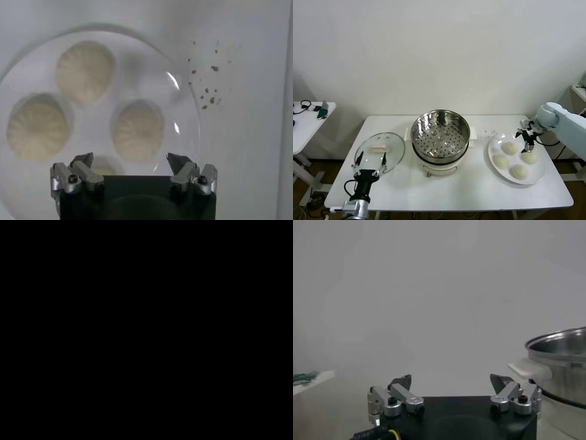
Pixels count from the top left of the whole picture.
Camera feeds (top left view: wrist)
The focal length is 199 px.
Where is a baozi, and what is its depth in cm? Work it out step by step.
Pixel: (87, 71)
Opposite edges: (68, 96), (102, 44)
Size in the image = √((102 - 68)² + (96 - 44)²) = 62 px
Physical size ≈ 9.3 cm
Depth = focal length × physical size / size in the image = 199 × 9.3 / 62 = 29.9 cm
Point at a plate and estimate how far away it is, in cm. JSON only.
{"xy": [18, 78], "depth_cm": 27.2}
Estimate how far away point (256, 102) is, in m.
0.363
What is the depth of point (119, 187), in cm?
15.1
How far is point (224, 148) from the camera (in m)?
0.353
